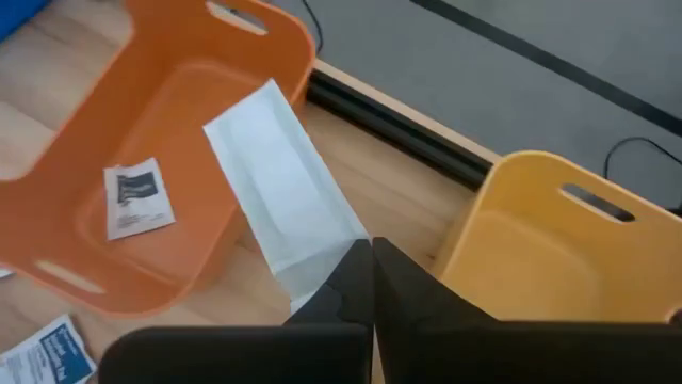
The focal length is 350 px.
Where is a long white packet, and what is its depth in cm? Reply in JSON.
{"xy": [283, 175], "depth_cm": 12.1}
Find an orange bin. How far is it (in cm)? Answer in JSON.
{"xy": [171, 117], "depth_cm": 28.2}
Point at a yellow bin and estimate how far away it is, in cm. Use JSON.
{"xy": [554, 251], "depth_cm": 26.2}
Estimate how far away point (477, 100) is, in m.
1.19
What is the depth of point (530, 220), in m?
0.26
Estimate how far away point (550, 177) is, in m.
0.21
